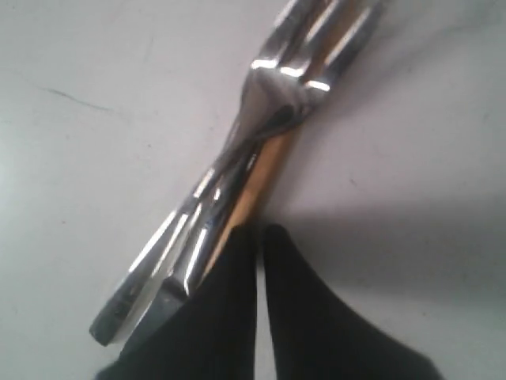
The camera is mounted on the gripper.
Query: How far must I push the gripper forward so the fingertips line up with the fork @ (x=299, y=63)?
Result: 1.3 cm
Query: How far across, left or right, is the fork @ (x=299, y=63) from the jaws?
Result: right by 1.4 cm
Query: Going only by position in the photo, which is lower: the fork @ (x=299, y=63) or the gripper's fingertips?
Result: the gripper's fingertips
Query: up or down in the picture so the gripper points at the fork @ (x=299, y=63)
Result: up
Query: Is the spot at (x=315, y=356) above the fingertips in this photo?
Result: no
